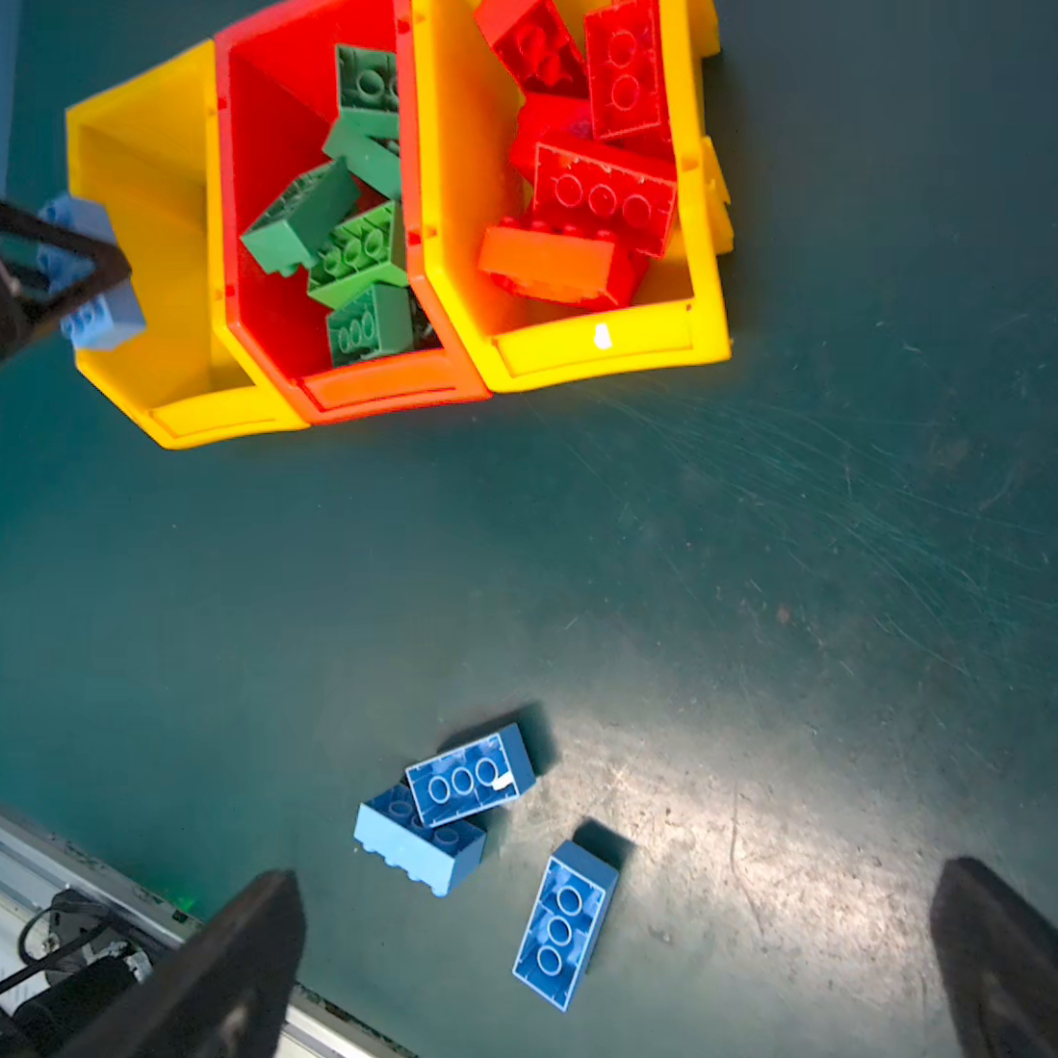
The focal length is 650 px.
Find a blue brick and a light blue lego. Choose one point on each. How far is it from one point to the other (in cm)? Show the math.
Blue brick: at (477, 776), depth ≈ 33.7 cm
Light blue lego: at (580, 880), depth ≈ 32.1 cm
Gap in the image plane ≈ 6.9 cm
Depth gap = 33.7 - 32.1 = 1.6 cm
Distance = √(gap in the image plane² + depth gap²) = √(6.9² + 1.6²) = 7.1 cm
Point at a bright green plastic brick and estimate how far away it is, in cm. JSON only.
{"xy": [369, 326], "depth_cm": 33.4}
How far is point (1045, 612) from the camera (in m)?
0.260
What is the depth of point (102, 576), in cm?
48.4
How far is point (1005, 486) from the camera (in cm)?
26.4
